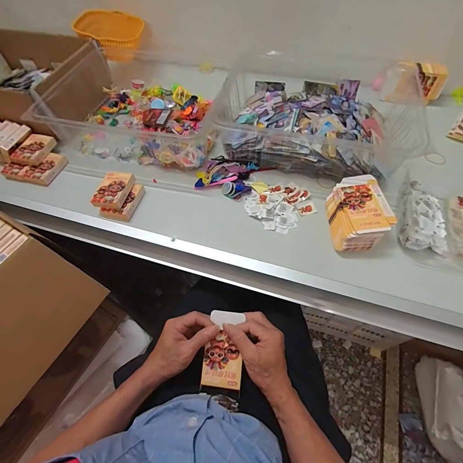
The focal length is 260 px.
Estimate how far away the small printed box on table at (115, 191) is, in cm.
58.6
